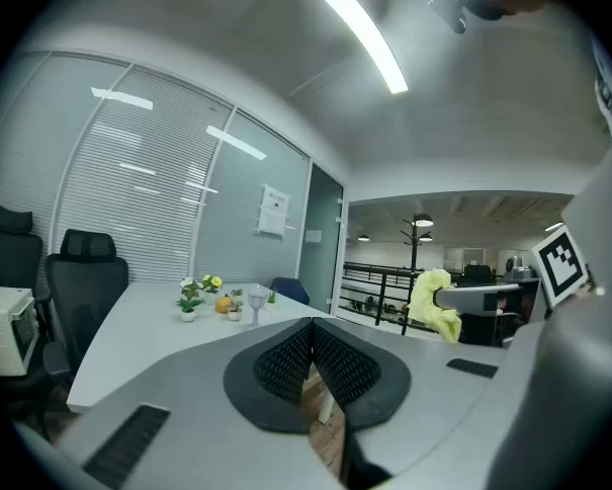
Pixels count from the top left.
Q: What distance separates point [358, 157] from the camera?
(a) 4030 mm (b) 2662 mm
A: b
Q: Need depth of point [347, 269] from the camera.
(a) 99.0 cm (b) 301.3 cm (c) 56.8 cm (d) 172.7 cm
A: b
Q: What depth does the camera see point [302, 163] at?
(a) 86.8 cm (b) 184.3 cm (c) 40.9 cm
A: b
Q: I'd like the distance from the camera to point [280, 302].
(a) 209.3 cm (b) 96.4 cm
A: b
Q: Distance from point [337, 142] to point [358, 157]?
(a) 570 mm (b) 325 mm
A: a
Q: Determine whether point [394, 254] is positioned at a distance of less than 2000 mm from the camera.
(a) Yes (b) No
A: b
